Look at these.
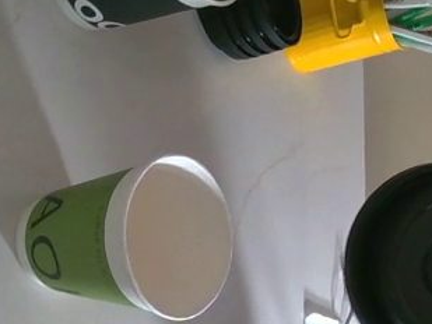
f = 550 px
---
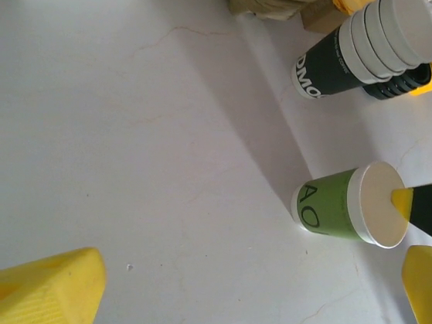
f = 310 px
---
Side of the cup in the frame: right.
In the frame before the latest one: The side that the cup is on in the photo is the left.
